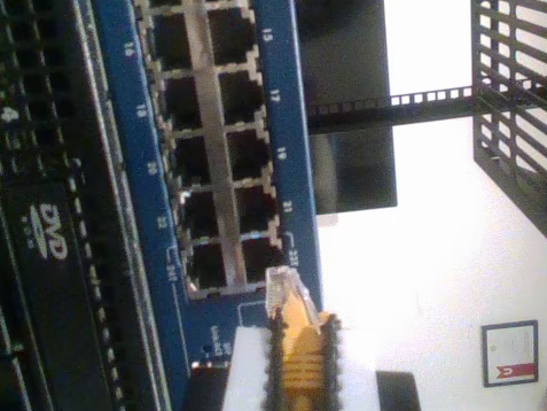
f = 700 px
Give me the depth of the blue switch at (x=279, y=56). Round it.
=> 16 cm
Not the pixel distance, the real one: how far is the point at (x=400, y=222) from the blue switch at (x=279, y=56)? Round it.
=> 378 cm
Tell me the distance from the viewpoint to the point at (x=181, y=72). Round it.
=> 16 cm
